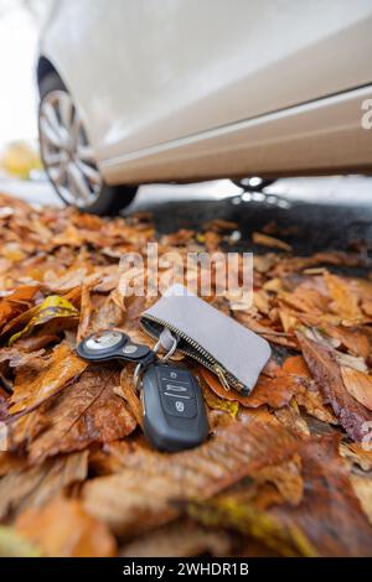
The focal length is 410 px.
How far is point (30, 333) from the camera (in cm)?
35.0
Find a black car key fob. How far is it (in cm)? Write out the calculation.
Position in the image: (172, 409)
Edge pixels: (160, 362), (184, 448)
Span in the image = √((184 - 160)² + (448 - 362)²) = 89 px
True span ≈ 5.7 cm
Distance = focal length · true span / span in the image = 410 · 5.7 / 89 = 26.3 cm
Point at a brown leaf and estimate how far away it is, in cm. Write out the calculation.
Position in the image: (182, 474)
Edge pixels: (88, 512), (289, 432)
Span in the image = √((289 - 88)² + (512 - 432)²) = 216 px
True span ≈ 11.3 cm
Distance = focal length · true span / span in the image = 410 · 11.3 / 216 = 21.4 cm
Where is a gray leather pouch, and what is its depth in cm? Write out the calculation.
Position in the image: (210, 338)
Edge pixels: (155, 304), (261, 372)
Span in the image = √((261 - 155)² + (372 - 304)²) = 126 px
True span ≈ 9.9 cm
Distance = focal length · true span / span in the image = 410 · 9.9 / 126 = 32.2 cm
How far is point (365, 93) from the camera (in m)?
0.409
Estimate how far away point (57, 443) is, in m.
0.241
